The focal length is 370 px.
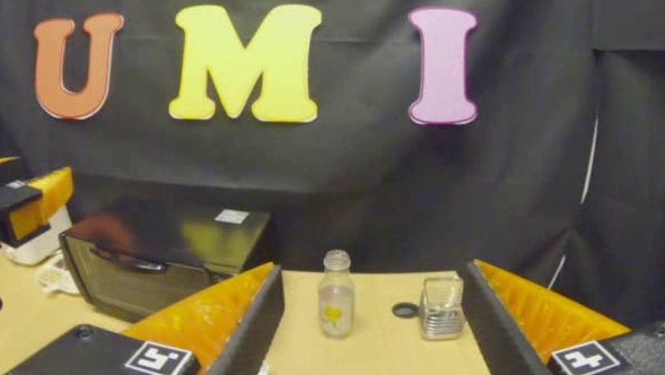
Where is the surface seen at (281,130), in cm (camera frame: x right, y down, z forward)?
(-11.6, -14.3, 80.6)

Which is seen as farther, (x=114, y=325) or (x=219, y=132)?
(x=219, y=132)

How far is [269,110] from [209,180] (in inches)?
9.31

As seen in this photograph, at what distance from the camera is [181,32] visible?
72.9 centimetres

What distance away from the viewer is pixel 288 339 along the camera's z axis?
57.1 cm

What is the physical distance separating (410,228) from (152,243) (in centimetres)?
58.4

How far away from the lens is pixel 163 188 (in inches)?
32.07

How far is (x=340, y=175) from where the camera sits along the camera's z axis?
820 mm

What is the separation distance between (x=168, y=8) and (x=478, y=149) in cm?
84.2

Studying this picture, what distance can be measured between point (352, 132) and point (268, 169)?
0.218m

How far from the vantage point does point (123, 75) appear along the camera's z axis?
2.476 feet

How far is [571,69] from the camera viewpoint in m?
0.728

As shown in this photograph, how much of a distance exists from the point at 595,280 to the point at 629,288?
12.7 centimetres

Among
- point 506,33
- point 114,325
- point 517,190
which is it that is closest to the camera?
point 114,325

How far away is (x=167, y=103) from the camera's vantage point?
78.1 cm

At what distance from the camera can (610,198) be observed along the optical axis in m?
0.708

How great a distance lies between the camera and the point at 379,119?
2.559 ft

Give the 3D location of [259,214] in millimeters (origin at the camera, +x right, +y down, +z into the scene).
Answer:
(-131, 56, 639)

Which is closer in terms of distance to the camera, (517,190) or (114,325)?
(114,325)

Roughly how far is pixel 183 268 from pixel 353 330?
31.3cm

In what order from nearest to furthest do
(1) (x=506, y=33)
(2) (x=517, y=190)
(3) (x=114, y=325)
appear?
(3) (x=114, y=325) → (1) (x=506, y=33) → (2) (x=517, y=190)

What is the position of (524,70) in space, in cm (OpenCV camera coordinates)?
(46.6, -30.9, 74.8)
